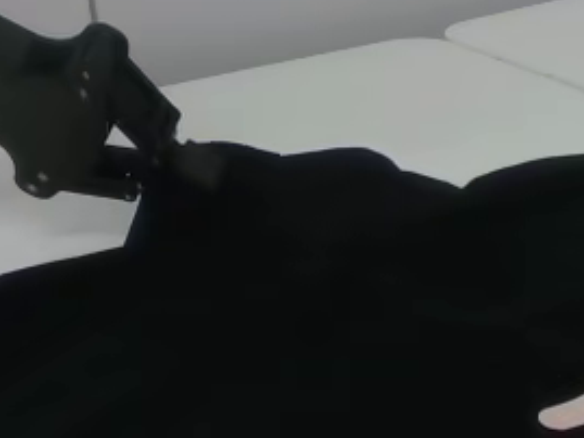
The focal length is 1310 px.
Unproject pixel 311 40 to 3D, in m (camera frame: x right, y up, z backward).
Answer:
(0.013, 0.119, -0.863)

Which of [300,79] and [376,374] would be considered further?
[300,79]

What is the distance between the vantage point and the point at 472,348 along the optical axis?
17.49 inches

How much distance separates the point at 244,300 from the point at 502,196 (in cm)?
12.7

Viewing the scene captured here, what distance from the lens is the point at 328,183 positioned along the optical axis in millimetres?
576

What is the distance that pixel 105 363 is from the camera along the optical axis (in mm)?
454

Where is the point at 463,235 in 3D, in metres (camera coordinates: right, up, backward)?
(0.068, -0.006, -0.522)

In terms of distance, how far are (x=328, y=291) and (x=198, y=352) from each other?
0.193 feet

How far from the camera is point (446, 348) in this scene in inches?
17.54

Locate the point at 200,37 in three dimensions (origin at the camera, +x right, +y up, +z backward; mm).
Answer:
(-58, 116, -832)

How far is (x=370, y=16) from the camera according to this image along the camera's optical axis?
0.874 m

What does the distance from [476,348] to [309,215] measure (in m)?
0.126

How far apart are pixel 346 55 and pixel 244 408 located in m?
0.422

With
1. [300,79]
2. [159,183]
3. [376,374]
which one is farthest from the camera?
[300,79]

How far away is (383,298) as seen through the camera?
0.479m

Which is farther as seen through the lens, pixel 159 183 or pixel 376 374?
pixel 159 183

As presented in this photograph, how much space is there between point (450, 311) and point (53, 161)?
0.164 metres

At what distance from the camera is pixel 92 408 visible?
0.428 m

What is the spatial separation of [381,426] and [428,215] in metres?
0.148

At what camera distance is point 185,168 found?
54.5cm

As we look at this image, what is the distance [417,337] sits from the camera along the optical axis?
17.83 inches

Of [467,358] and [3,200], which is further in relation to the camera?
[3,200]

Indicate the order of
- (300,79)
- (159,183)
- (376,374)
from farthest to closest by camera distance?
1. (300,79)
2. (159,183)
3. (376,374)
